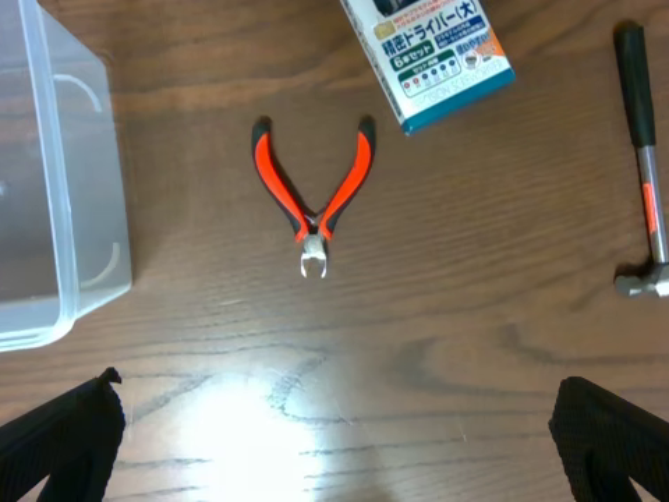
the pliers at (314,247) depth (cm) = 30.9
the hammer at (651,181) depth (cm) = 30.5
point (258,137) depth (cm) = 30.6
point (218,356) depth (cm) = 31.8
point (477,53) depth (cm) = 28.4
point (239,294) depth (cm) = 31.5
